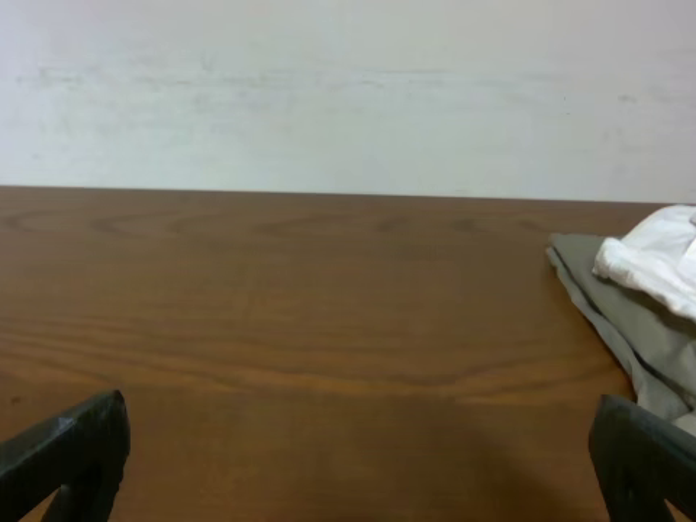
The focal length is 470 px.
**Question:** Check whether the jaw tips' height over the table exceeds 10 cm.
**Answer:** Yes.

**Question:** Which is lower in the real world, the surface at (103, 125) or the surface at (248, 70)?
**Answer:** The surface at (103, 125).

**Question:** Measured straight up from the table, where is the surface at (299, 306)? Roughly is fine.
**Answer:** Around 0 cm.

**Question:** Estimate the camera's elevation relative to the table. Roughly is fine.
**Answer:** Around 25 cm.

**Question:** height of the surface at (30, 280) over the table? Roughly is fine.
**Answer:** Around 0 cm.

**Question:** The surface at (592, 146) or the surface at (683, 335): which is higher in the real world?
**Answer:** The surface at (592, 146).

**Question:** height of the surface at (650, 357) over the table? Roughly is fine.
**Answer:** Around 2 cm.

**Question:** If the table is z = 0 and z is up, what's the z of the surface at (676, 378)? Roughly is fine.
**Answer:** Around 2 cm.

